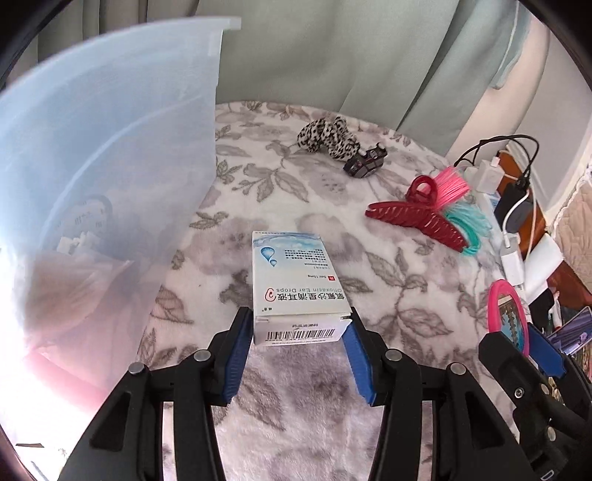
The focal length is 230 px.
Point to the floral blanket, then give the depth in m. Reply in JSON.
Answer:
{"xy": [326, 407], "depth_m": 0.124}

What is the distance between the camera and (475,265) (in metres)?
0.21

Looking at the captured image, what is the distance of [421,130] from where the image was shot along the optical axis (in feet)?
1.06

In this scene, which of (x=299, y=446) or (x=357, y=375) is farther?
(x=299, y=446)

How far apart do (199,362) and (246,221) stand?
0.14 metres

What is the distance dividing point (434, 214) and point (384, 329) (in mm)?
129

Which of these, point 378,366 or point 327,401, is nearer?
point 378,366

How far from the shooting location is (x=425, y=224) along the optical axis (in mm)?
210

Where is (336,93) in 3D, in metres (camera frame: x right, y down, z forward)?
(0.069, -0.267, 0.305)

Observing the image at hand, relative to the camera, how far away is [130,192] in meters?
0.09

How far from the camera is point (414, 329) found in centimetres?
16.1

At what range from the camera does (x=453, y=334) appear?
16.0cm

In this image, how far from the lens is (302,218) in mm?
208

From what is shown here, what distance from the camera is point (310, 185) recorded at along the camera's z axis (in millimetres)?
235

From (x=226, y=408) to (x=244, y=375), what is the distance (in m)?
0.03

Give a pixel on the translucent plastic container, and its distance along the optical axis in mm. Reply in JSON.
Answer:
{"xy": [111, 178], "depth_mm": 73}

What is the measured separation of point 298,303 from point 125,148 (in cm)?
11.0

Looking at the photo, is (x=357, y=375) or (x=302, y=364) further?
(x=302, y=364)

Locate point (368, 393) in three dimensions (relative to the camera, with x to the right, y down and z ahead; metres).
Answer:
(0.026, 0.049, 0.066)
